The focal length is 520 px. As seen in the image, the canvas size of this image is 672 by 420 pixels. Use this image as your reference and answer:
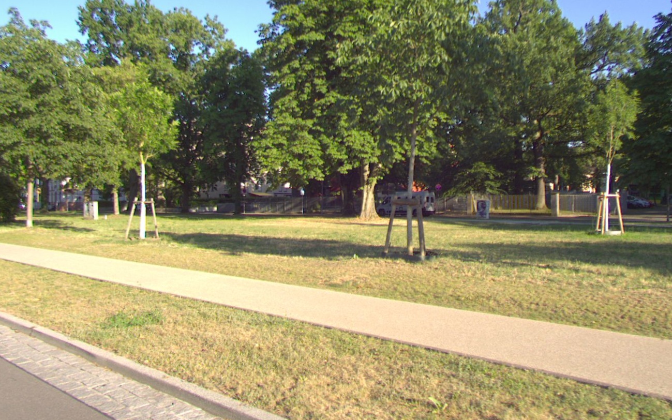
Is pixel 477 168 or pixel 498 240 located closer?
pixel 498 240

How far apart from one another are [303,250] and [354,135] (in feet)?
46.8

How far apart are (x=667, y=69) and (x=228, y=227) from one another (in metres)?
23.0

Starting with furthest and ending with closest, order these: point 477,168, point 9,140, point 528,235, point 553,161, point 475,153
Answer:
1. point 553,161
2. point 477,168
3. point 475,153
4. point 9,140
5. point 528,235

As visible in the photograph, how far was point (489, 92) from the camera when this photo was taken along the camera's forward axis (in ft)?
31.9

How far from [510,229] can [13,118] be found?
23350 mm

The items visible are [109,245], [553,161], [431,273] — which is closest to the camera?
[431,273]

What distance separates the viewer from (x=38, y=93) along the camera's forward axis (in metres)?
23.6

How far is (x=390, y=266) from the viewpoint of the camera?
9177 mm

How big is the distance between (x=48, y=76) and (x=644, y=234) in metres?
24.5

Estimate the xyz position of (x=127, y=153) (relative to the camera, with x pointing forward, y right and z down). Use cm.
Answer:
(4093, -1629, -431)

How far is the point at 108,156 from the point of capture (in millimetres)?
24727

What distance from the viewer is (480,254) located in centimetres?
1155

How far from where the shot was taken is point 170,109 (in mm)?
17292

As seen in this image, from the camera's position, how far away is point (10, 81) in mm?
21043

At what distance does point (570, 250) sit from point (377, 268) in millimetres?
6352

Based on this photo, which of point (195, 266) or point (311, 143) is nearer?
point (195, 266)

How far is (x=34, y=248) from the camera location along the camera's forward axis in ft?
53.2

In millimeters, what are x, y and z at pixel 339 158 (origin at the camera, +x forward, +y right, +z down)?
(26365, 188, -2599)

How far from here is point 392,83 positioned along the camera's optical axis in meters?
9.17

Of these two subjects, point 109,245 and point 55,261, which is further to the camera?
point 109,245

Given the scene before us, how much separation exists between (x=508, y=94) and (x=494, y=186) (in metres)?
42.7

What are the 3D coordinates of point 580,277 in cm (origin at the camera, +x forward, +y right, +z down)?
(762, 366, 99)
